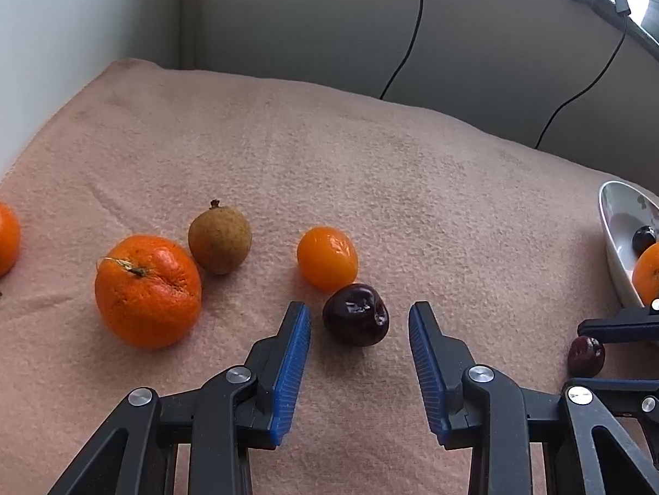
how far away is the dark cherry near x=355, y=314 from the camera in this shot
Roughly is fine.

about 0.12m

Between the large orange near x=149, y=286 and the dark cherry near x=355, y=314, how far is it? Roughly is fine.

about 0.07m

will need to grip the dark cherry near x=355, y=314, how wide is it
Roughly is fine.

about 0.02m

